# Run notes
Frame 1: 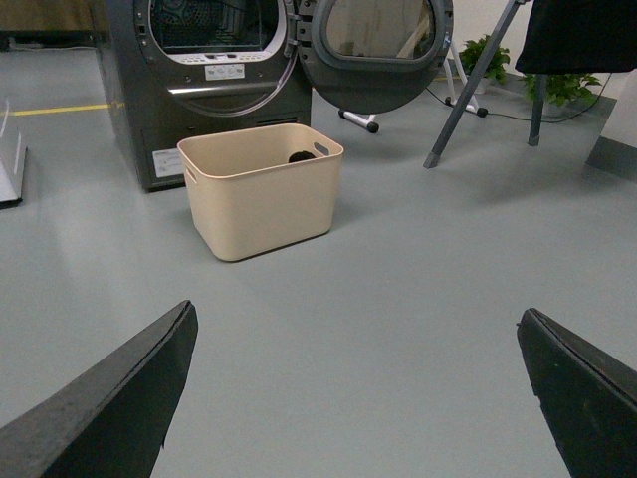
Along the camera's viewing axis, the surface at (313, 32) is 116 centimetres out.
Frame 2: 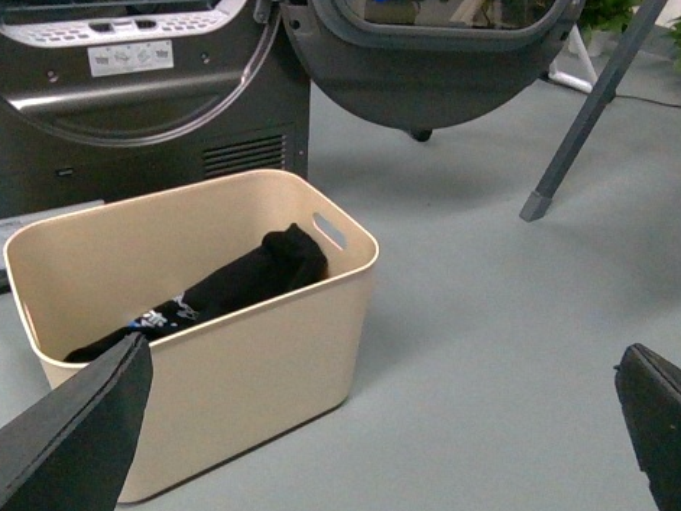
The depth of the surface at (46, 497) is 7 centimetres.
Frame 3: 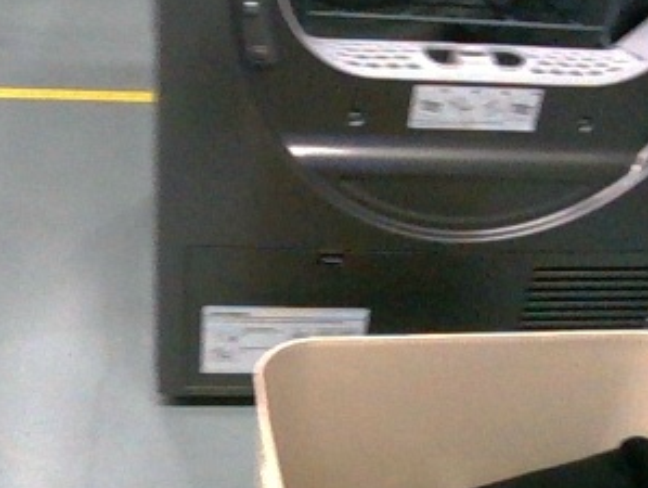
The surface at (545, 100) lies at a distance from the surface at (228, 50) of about 31 centimetres.
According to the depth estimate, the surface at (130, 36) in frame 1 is 101 centimetres from the camera.
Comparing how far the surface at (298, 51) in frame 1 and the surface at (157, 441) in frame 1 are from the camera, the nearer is the surface at (157, 441) in frame 1.
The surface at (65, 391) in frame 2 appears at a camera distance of 8 centimetres.
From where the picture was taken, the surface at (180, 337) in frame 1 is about 9 centimetres away.
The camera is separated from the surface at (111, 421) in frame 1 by 7 centimetres.
